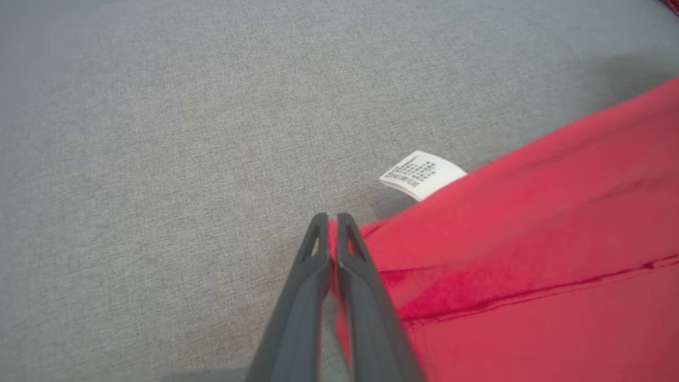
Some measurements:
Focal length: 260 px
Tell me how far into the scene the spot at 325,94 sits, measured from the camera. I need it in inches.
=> That's 7.7 in.
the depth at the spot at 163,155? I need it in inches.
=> The spot at 163,155 sits about 6.7 in away.
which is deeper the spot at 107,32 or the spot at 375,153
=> I'd go with the spot at 107,32.
